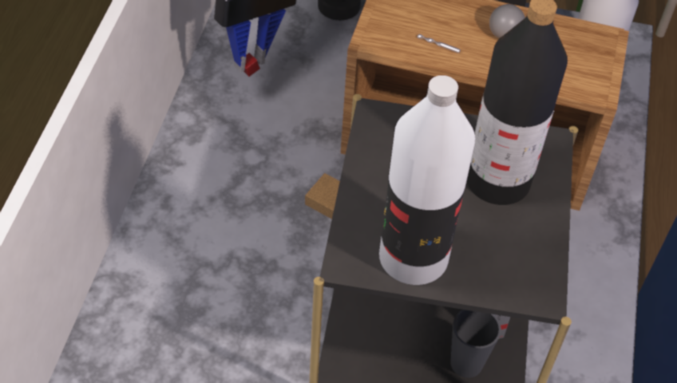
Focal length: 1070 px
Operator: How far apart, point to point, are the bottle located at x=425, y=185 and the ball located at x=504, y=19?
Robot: 0.57 meters
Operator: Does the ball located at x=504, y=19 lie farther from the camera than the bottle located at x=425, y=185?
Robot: yes
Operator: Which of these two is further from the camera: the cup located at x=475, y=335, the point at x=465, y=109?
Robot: the point at x=465, y=109
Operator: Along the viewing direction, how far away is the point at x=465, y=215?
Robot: 1.40 meters
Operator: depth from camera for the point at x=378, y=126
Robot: 1.49 meters
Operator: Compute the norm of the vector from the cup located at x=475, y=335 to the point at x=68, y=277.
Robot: 0.61 meters
